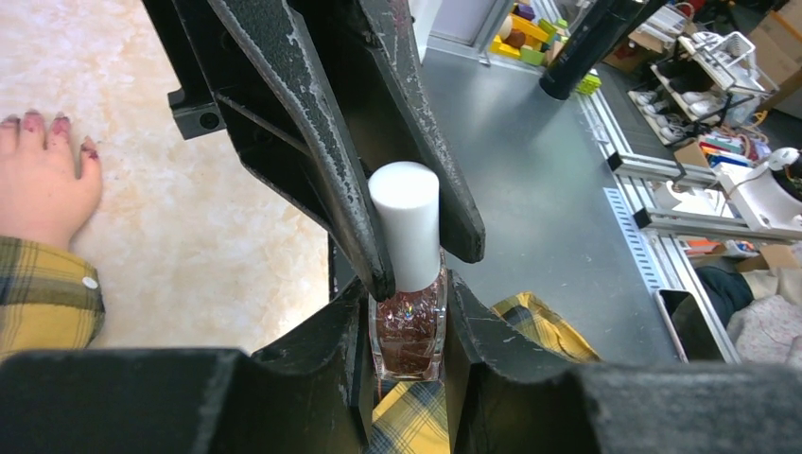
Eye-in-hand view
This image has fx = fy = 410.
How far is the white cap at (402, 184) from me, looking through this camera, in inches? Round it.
3
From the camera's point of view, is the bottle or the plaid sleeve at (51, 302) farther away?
plaid sleeve
